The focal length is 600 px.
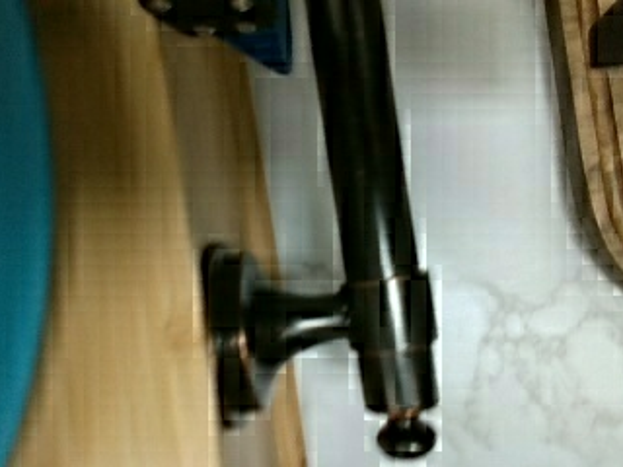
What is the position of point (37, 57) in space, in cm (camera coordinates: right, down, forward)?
(-4.8, -3.1, 10.6)

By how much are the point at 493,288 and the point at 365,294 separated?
0.347 ft

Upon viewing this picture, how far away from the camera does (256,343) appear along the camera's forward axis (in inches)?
6.13

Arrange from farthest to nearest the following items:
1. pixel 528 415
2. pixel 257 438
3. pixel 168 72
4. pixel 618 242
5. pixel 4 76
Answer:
pixel 528 415
pixel 618 242
pixel 257 438
pixel 168 72
pixel 4 76

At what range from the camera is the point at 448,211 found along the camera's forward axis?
9.82 inches

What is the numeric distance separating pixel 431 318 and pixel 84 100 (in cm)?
10.2

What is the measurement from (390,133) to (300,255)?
0.102m

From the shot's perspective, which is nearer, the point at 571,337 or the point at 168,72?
the point at 168,72

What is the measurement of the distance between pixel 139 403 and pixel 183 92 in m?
0.072

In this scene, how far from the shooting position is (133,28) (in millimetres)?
125

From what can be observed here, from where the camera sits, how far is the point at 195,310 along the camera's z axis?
0.412 ft

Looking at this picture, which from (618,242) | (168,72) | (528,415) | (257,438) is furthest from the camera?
(528,415)

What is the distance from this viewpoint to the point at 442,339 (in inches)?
9.85

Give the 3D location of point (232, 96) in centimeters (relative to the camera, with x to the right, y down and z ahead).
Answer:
(-2.8, -4.9, 21.3)

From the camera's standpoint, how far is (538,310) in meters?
0.247

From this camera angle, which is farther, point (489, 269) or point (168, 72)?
point (489, 269)

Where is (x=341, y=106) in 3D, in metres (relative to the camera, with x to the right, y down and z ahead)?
(0.008, -0.035, 0.164)

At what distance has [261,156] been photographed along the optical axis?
25.1 cm

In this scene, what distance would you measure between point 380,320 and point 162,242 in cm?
6.4

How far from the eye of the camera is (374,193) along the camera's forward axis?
16.2cm

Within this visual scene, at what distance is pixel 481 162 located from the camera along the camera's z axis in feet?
0.813

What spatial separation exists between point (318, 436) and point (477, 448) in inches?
2.60

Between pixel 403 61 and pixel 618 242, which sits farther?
pixel 403 61
